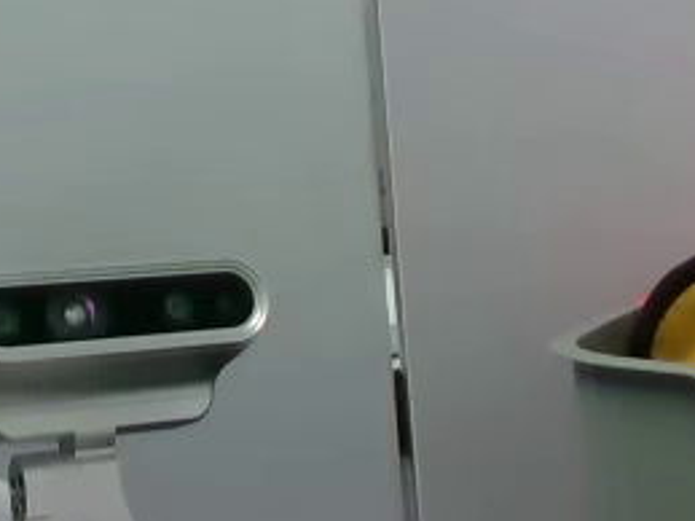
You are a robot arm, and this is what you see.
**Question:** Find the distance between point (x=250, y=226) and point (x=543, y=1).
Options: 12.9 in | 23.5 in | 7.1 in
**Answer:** 7.1 in

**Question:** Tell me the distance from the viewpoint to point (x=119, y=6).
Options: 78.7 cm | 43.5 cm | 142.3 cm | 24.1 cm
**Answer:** 78.7 cm

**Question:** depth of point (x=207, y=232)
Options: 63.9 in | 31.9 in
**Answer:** 31.9 in

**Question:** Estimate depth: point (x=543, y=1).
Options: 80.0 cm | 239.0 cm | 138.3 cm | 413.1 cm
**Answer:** 80.0 cm

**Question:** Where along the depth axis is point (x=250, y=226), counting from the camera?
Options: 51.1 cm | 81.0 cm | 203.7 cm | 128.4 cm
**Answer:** 81.0 cm

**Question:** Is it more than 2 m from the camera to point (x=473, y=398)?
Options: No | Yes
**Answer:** No

